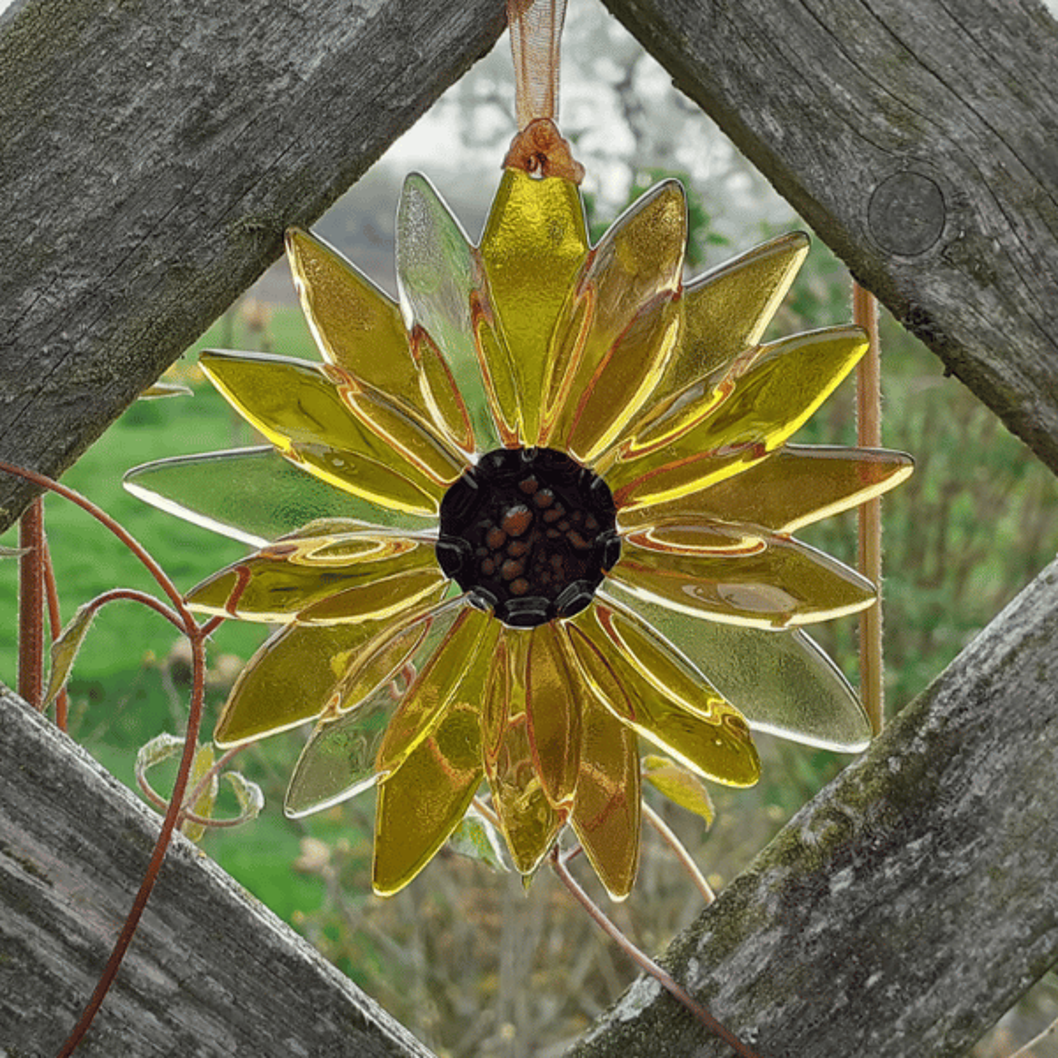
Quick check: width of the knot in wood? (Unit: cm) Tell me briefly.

Probably around 1.6cm.

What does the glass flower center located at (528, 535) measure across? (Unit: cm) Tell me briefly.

3.6cm, roughly.

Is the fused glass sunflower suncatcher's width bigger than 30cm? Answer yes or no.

no

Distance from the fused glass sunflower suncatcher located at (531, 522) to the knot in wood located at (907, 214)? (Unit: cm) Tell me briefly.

Somewhere around 9.5cm.

